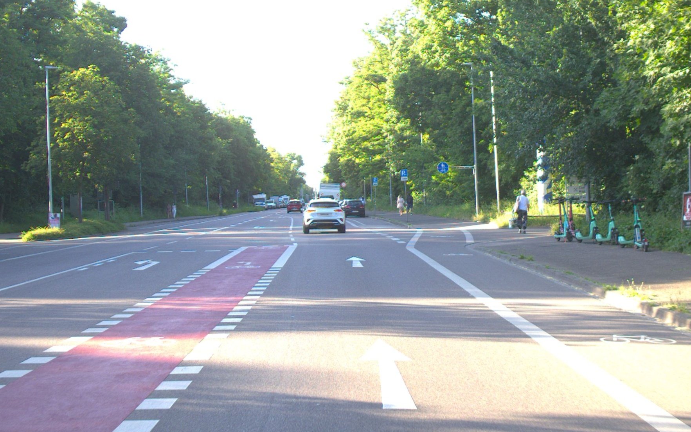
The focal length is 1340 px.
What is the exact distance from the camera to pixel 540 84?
44.1 meters

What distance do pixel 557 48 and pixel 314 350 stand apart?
28.1 metres

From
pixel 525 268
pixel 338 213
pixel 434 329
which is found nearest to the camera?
pixel 434 329

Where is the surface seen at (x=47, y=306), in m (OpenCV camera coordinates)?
(-4.31, 1.30, 19.48)

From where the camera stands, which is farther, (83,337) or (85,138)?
(85,138)

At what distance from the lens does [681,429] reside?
9021 millimetres

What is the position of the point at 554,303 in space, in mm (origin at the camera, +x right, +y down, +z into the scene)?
(3049, 1262, 19516)

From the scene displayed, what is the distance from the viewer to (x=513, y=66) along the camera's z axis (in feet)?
130

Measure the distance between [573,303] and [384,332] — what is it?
16.4 feet

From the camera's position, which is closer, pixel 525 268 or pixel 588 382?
pixel 588 382

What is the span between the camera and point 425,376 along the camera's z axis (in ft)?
37.7

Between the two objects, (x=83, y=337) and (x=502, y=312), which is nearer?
(x=83, y=337)

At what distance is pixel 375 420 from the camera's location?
9.22m

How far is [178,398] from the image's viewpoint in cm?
1025

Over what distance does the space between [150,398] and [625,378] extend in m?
4.08

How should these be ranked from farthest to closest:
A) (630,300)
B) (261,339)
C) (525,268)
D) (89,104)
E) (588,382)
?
1. (89,104)
2. (525,268)
3. (630,300)
4. (261,339)
5. (588,382)

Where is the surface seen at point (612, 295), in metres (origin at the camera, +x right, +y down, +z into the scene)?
(4.15, 1.23, 20.82)

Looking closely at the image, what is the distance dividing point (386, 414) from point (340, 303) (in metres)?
10.1

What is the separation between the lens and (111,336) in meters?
15.0

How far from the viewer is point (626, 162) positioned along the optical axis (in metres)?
40.4

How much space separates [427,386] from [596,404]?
1.46 metres

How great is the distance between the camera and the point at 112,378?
37.6ft

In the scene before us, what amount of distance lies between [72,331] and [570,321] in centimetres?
609
